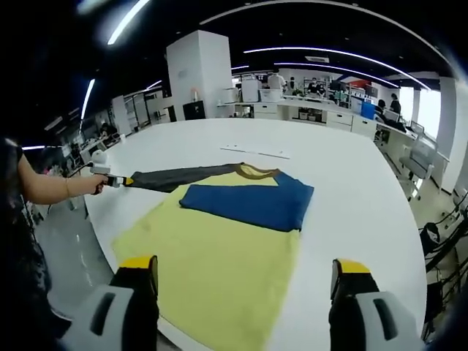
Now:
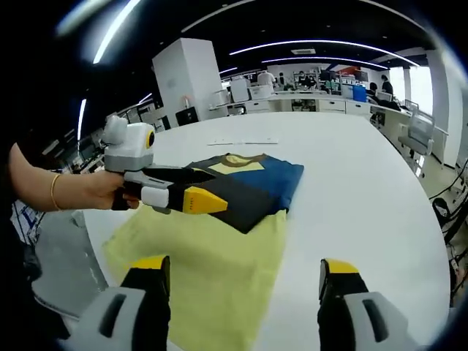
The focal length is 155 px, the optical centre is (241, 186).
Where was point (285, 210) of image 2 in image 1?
[298, 230]
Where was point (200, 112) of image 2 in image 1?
[208, 107]
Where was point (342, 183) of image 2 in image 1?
[346, 208]
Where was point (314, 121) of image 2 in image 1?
[324, 137]
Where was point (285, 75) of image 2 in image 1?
[296, 80]
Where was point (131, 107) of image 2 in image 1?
[138, 92]
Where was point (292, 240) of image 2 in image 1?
[301, 257]
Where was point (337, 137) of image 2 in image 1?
[344, 158]
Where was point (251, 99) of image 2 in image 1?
[261, 101]
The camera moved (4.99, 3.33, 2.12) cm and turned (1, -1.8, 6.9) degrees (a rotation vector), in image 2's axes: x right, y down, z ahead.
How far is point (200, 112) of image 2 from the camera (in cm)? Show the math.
Same point in image 1: (208, 107)
Lens distortion: too large to triangulate
Depth ≈ 236.7 cm
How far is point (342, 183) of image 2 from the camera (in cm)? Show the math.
Same point in image 1: (346, 208)
Lens distortion: too large to triangulate
Depth ≈ 26.9 cm
